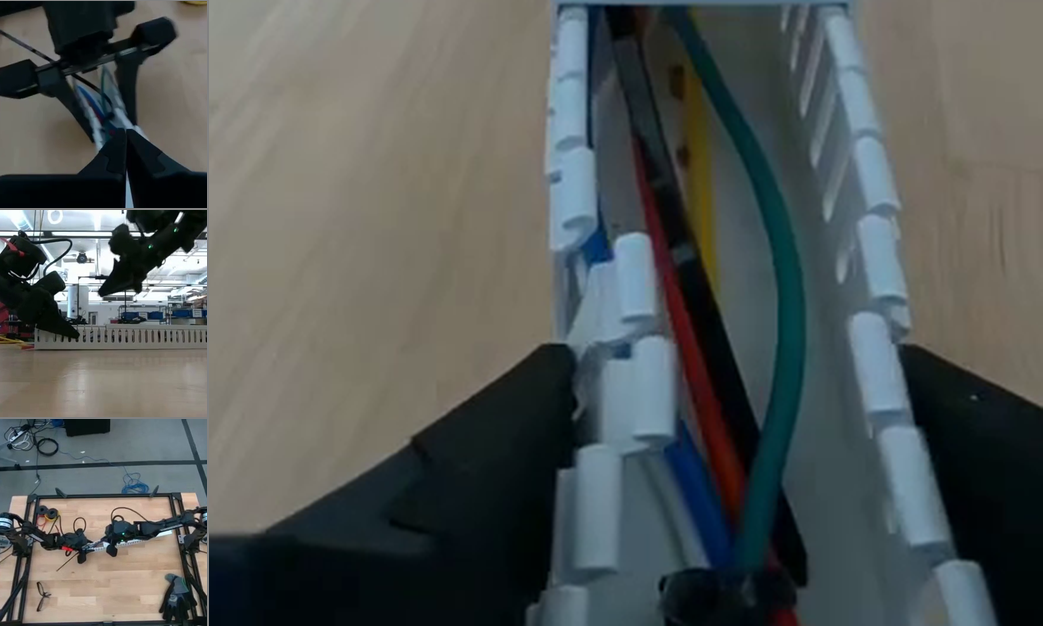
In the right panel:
To grab the white slotted strip @ (881,375), do I steer left or right? Answer in JSON. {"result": "right"}
What's the z-distance of the white slotted strip @ (881,375) from the camera in centimetres? Round it. Answer in JSON. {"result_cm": 9}
End effector frame, image vertical: up or down toward the white slotted strip @ (881,375)? Answer in JSON. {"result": "up"}
